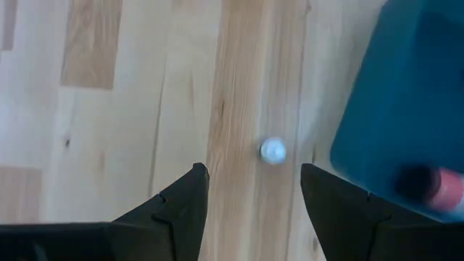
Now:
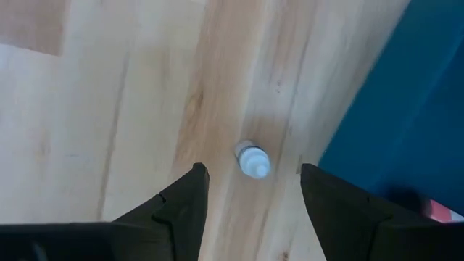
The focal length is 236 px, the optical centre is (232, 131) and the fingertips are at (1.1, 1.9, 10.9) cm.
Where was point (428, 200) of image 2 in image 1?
[438, 170]
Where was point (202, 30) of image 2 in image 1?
[217, 56]
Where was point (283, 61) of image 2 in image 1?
[285, 75]
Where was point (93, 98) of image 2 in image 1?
[137, 119]
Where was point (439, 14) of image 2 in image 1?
[402, 12]
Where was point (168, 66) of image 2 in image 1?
[194, 87]
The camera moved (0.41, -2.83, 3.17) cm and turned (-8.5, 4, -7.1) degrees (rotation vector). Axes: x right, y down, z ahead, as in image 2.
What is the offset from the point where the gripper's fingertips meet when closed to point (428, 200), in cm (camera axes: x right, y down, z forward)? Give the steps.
In image 1: (438, 170)
Lens distortion: small
With the camera's turn undone = (438, 170) rotated by (8.5, -4, 7.1) degrees = (403, 156)
Parallax in y = 156 - 200 = -44 px
Pixels from centre = 156 - 131 = 25 px
Depth = (focal length * move down - pixels from centre * move ahead) / parallax = (236 * (-2.83) - 25 * 3.17) / (-44) = (-667.88 - 79.25) / (-44) = -747.13 / (-44) = 17.0 cm
Right of the camera ≈ 14.4 cm
Down from the camera ≈ 5.0 cm
Offset = (right, down, depth) - fingertips = (14.4, 5.0, 17.0) - (1.1, 1.9, 10.9) = (13.3, 3.1, 6.1) cm
Between the fingers? no
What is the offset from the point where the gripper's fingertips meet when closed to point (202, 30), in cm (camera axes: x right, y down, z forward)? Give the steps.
In image 1: (217, 56)
Lens distortion: small
With the camera's turn undone = (217, 56) rotated by (8.5, -4, 7.1) degrees = (211, 12)
Parallax in y = 12 - 30 = -18 px
Pixels from centre = 12 - 131 = -119 px
Depth = (focal length * move down - pixels from centre * move ahead) / parallax = (236 * (-2.83) - (-119) * 3.17) / (-18) = (-667.88 - (-377.23)) / (-18) = -290.65 / (-18) = 16.1 cm
Right of the camera = (x - centre x) * depth / focal length = (202 - 232) * 16.1 / 236 = -2.0 cm
Down from the camera = (y - centre y) * depth / focal length = (30 - 131) * 16.1 / 236 = -6.9 cm
Offset = (right, down, depth) - fingertips = (-2.0, -6.9, 16.1) - (1.1, 1.9, 10.9) = (-3.1, -8.8, 5.2) cm
Between the fingers? no
